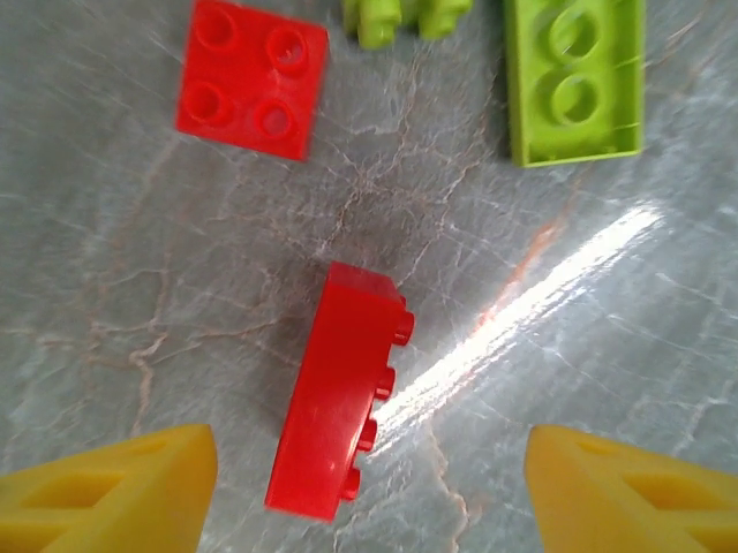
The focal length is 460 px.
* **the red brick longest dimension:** 2.7 inches.
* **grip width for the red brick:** 0.8 inches.
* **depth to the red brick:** 4.4 inches.
